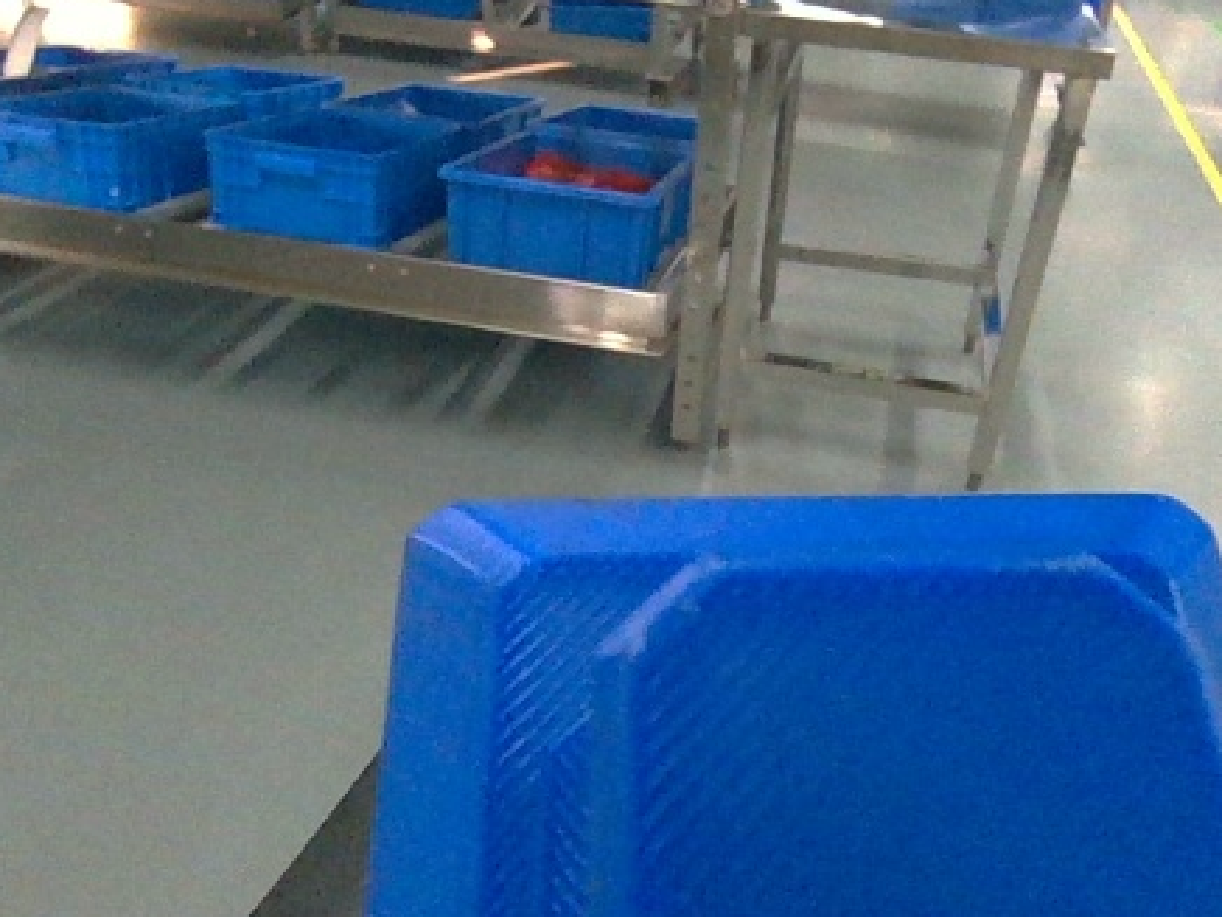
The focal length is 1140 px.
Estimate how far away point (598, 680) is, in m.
0.06
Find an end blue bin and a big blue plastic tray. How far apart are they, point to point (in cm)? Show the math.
End blue bin: pixel (113, 150), depth ≈ 188.1 cm
Big blue plastic tray: pixel (517, 222), depth ≈ 181.5 cm
Difference across the image ≈ 69.6 cm
Depth difference = 188.1 - 181.5 = 6.6 cm
Total distance = sqrt(difference across the image^2 + depth difference^2) = sqrt(69.6^2 + 6.6^2) = 69.9 cm
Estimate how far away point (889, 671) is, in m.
0.06
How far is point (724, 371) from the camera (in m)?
2.04
